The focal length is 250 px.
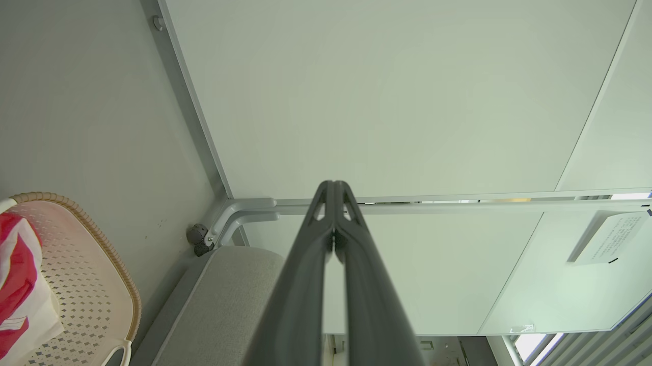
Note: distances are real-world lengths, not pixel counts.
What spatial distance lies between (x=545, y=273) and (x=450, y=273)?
42.7cm

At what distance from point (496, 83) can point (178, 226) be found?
98.7 centimetres

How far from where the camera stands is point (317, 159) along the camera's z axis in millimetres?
820

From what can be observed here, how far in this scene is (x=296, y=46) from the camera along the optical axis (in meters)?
0.636

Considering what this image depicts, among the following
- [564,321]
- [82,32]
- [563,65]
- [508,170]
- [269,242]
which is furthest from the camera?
[564,321]

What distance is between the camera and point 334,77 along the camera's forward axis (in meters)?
0.674

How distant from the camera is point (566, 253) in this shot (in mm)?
1010

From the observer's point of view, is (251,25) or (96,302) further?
(251,25)

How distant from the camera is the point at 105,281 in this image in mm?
388

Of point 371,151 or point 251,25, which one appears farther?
point 371,151

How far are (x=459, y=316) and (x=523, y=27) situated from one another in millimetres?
1376

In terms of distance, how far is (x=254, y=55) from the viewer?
654 millimetres

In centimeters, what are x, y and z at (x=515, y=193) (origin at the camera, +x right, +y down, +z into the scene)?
(65.5, 7.2, 85.6)

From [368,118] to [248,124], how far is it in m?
0.363

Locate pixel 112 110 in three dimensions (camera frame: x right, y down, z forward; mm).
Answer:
(-477, -139, 536)

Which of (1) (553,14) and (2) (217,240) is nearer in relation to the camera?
(1) (553,14)

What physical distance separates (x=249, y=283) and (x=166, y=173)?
0.387 m

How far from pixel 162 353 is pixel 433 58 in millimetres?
918

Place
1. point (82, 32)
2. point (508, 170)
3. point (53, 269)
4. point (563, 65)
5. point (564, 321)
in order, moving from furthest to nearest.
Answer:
1. point (564, 321)
2. point (508, 170)
3. point (563, 65)
4. point (82, 32)
5. point (53, 269)

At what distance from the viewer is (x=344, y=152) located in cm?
80.2

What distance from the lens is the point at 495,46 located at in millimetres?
609

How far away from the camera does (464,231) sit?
0.968 m

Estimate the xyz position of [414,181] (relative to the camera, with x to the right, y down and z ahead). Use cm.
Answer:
(29.8, 2.8, 85.0)
